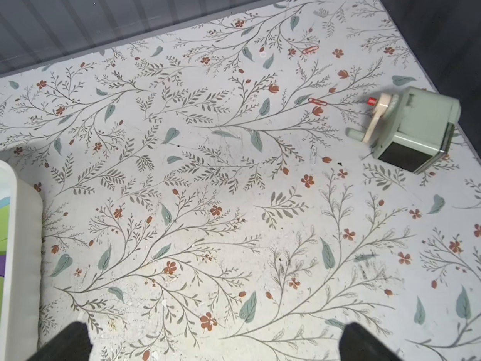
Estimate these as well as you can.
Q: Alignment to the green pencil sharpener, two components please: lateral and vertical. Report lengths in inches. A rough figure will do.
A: 9 to the right, then 1 up
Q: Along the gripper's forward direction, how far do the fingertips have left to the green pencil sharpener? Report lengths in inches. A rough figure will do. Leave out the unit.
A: 9
